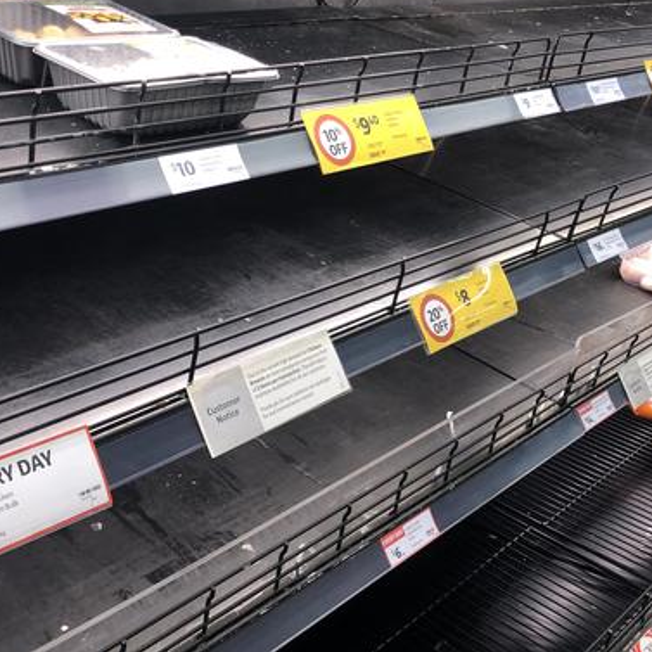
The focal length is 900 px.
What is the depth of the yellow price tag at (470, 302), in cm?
131.0
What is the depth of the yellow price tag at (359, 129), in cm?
111.7
